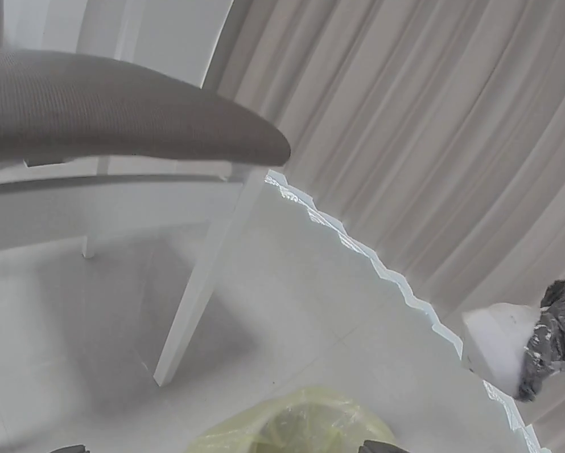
Query: Estimate the distance between the camera and pixel x=426, y=101.
Result: approximately 129.7 centimetres
Query: Need depth of pixel x=161, y=318 from the camera.
Result: approximately 56.5 centimetres
Query: Who's farther from the camera here, pixel x=9, y=178 or pixel x=385, y=106?
Result: pixel x=385, y=106
Query: Compute the depth of pixel x=283, y=290 in camera coordinates.
Result: approximately 87.7 centimetres
Query: What depth would a depth sensor at the camera report for pixel x=309, y=412?
Result: approximately 27.7 centimetres
Query: Work out how far pixel x=249, y=392 is from the camera's viewpoint.
Result: approximately 51.8 centimetres
Query: Judging from the image, how far is pixel x=249, y=392 from pixel x=161, y=318?
Result: approximately 24.3 centimetres
